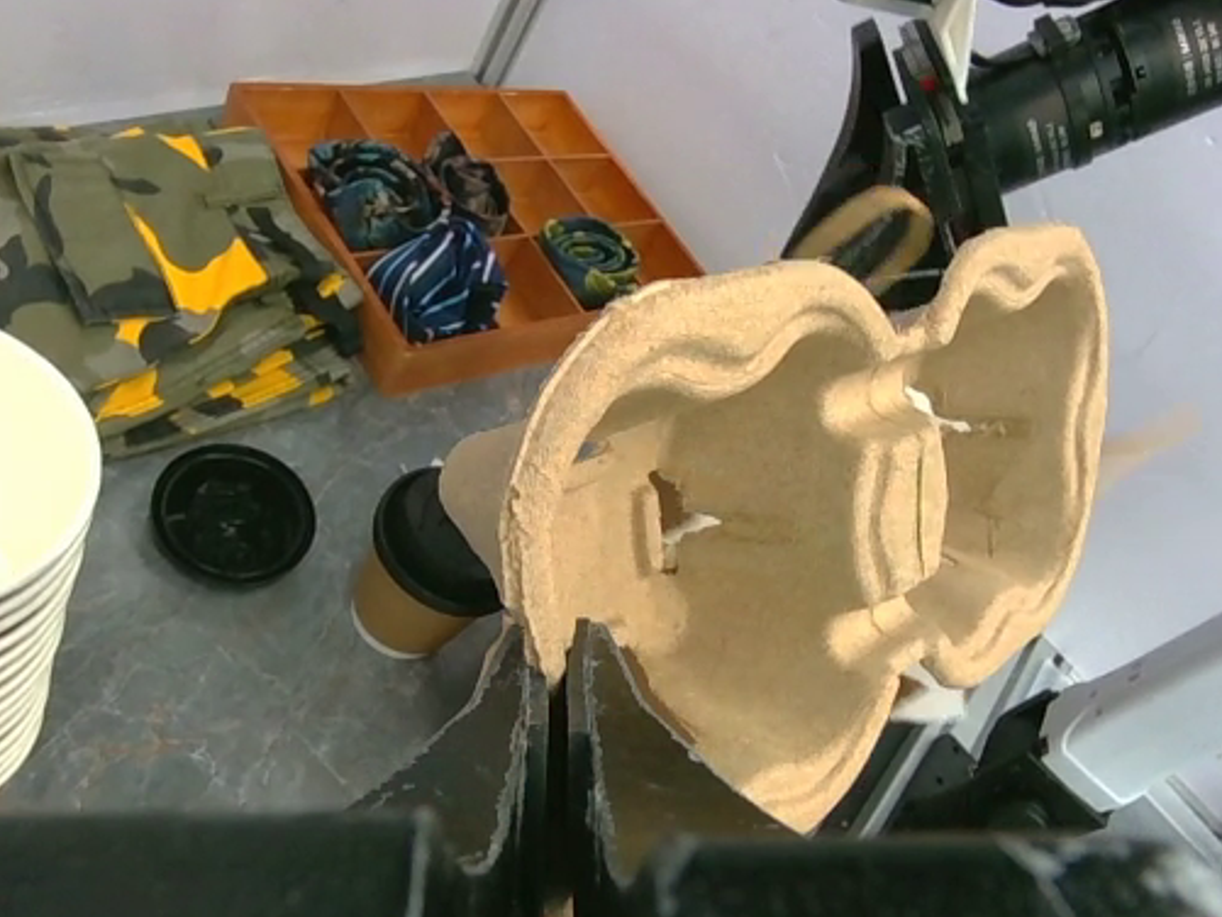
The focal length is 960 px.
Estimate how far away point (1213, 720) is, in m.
0.500
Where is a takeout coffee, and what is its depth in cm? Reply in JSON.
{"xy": [418, 574], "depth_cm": 48.2}
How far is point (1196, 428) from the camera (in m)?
0.726
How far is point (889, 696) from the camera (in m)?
0.190
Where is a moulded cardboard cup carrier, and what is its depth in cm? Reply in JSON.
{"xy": [830, 498], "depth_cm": 18.2}
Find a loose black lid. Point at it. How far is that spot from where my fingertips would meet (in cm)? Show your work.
Where the fingertips would meet: pixel (562, 643), depth ≈ 14.9 cm
Loose black lid: pixel (232, 515), depth ≈ 55.0 cm
Ahead = object depth - fingertip depth = 55.0 - 14.9 = 40.1 cm
Right of the fingertips ≈ -19.4 cm
Down from the fingertips ≈ -2.3 cm
Total distance = sqrt(ahead^2 + right^2 + down^2) = sqrt(40.1^2 + (-19.4)^2 + (-2.3)^2) = 44.6 cm
